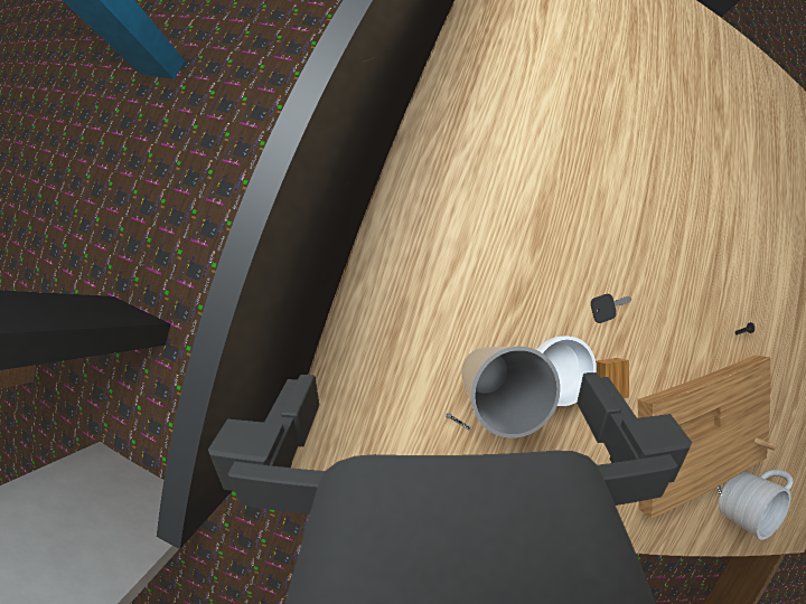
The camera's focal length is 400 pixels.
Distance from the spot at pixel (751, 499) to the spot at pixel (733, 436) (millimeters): 99
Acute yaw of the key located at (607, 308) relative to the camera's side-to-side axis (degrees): 16
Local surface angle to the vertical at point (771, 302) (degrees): 90
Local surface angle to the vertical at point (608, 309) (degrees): 90
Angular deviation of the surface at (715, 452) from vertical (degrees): 90
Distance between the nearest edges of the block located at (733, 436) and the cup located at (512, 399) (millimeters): 160
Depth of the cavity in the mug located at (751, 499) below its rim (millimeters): 85
